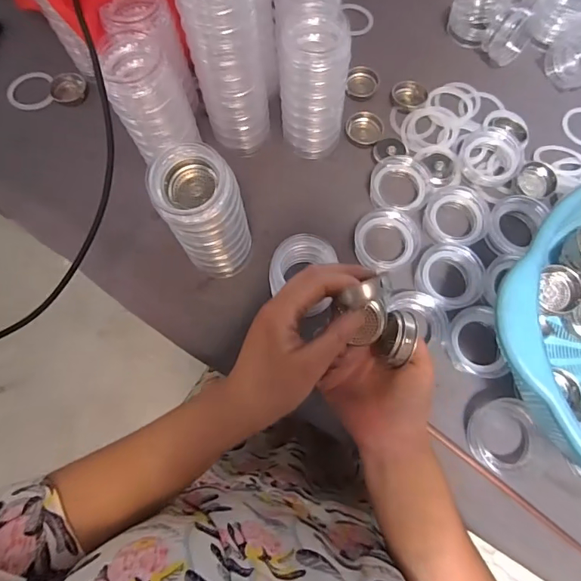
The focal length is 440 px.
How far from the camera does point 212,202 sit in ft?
1.117

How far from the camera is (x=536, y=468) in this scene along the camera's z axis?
0.422m

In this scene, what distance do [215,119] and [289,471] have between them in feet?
1.268

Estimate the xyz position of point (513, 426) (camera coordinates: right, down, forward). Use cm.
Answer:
(22.0, 13.1, 44.2)

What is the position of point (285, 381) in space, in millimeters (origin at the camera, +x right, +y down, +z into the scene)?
(-3, 57, 290)

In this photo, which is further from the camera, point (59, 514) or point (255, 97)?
point (255, 97)

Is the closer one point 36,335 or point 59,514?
point 59,514

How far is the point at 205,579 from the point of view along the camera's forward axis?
9.88 inches

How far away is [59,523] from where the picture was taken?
288 millimetres

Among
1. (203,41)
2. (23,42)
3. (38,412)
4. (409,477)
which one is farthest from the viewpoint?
(38,412)

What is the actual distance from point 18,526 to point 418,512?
0.838ft

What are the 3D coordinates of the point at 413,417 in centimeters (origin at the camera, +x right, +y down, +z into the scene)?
(9.2, 9.2, 33.4)

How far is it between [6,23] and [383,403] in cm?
69.1

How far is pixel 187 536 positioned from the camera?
276 millimetres

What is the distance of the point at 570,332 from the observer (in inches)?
16.65

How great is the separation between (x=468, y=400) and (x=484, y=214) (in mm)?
197

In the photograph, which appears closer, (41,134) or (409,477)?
(409,477)

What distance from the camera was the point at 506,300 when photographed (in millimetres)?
324

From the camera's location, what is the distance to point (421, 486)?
323mm

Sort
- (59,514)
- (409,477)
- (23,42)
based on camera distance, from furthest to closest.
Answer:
(23,42)
(409,477)
(59,514)

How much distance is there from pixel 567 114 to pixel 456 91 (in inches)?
5.64

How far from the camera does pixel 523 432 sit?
43.8 cm

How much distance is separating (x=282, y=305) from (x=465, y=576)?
218 millimetres
